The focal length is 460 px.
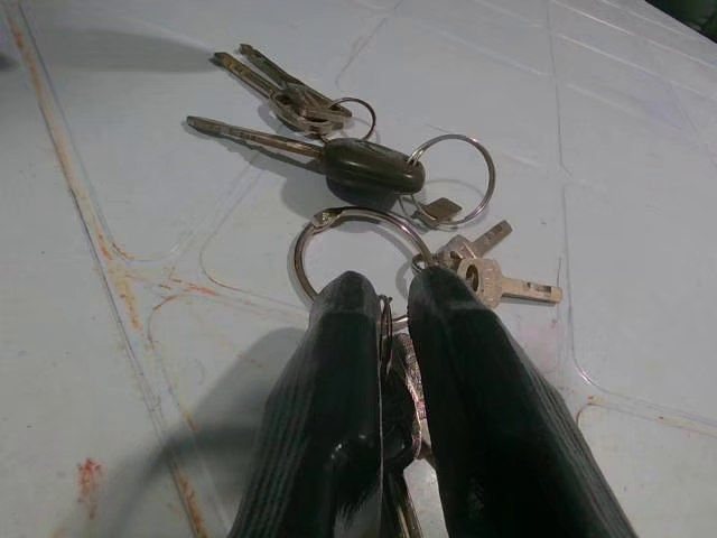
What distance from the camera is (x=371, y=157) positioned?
146 mm

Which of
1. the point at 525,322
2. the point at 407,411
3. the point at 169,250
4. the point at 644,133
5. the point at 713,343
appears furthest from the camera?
the point at 644,133

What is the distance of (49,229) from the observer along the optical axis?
4.62 inches

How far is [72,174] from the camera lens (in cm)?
13.0

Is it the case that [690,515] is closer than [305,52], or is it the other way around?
[690,515]

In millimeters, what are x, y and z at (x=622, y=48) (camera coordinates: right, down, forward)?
(230, -188, 393)

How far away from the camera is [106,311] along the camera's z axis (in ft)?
0.357

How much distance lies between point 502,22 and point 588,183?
0.180 metres

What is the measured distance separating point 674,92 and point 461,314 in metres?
0.388

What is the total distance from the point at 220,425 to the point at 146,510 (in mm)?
20

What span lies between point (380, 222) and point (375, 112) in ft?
0.213

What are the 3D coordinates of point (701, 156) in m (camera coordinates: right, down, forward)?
(0.214, -0.067, 0.282)

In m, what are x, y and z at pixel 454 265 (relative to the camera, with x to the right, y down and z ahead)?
(0.030, 0.000, 0.143)

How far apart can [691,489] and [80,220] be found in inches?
7.21

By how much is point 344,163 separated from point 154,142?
63 mm

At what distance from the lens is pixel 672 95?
1.143 ft

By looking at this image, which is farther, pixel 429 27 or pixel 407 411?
pixel 429 27

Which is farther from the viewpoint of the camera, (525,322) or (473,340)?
(525,322)

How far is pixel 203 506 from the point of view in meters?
0.090

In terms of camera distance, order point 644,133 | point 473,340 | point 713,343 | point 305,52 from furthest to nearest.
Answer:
1. point 644,133
2. point 305,52
3. point 713,343
4. point 473,340

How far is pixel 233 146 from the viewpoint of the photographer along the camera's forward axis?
0.520 ft

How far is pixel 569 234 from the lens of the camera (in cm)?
18.3

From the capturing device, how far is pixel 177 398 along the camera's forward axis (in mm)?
101
